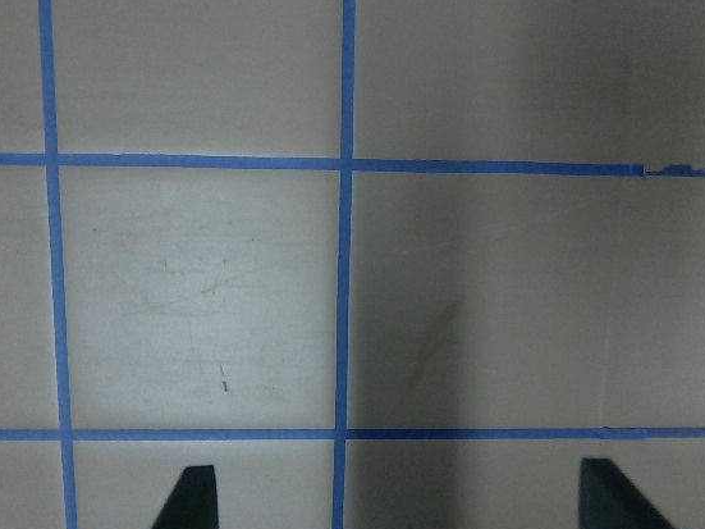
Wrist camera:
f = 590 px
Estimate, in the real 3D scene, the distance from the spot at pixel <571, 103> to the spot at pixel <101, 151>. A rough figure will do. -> Approx. 39 centimetres
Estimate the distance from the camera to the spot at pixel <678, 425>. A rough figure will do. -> Approx. 55 centimetres
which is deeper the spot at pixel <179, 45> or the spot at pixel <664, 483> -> The spot at pixel <664, 483>
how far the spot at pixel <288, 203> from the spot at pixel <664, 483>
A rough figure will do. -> Approx. 44 centimetres
